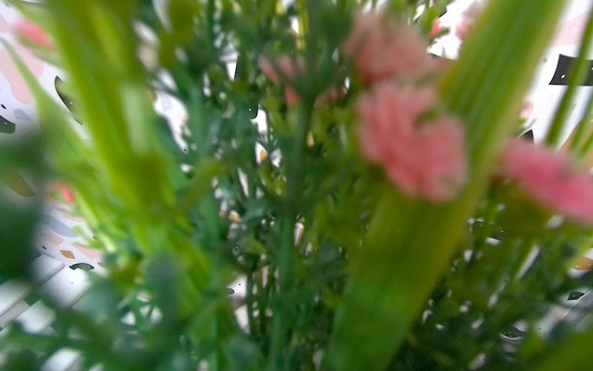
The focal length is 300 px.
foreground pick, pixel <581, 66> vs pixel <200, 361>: Pixel <200, 361>.
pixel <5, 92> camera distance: 387 mm.
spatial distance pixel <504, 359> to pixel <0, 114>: 535 mm.
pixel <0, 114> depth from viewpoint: 406 mm.
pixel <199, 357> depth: 86 mm.
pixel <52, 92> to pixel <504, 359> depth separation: 294 mm.
